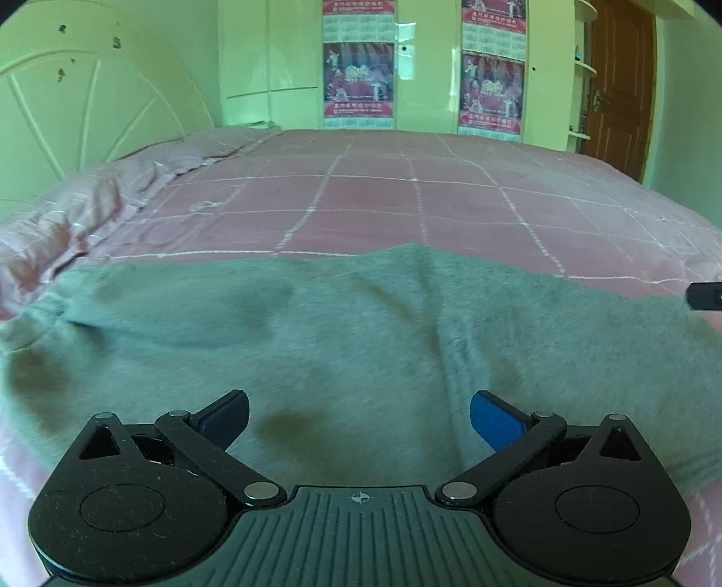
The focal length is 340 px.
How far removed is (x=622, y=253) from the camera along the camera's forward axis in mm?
368

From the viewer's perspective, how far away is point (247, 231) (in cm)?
40.1

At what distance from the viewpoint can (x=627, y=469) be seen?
5.5cm

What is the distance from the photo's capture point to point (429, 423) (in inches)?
6.58

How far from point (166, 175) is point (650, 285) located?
89.4cm

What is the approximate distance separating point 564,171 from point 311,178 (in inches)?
28.39

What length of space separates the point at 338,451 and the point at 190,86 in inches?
68.33

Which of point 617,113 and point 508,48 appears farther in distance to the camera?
point 617,113

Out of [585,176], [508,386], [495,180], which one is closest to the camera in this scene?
[508,386]

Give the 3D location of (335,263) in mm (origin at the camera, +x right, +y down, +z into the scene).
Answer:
(-22, -43, 288)

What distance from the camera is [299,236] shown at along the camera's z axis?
0.379 meters

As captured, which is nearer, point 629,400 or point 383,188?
point 629,400

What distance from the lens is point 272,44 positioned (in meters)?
1.390

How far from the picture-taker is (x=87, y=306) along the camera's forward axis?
19.4 centimetres

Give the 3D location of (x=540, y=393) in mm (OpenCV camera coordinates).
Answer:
(108, 48, 179)

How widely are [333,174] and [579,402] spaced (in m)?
0.550

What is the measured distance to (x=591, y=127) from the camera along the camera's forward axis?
6.028 ft
